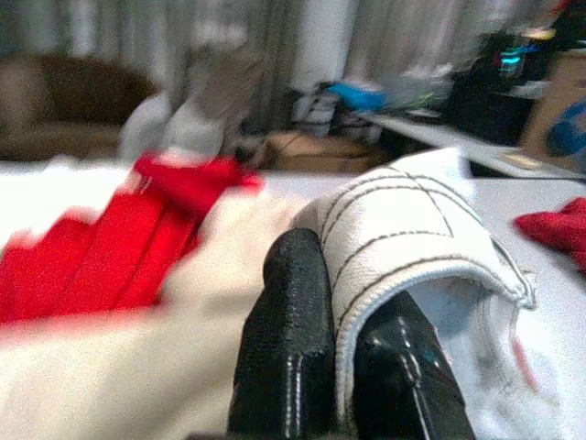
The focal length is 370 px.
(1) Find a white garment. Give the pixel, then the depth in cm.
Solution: (412,229), 6.9 centimetres
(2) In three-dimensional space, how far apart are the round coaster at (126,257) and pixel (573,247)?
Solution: No round coaster in this image.
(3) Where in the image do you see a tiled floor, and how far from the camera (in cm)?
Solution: Not in this picture.
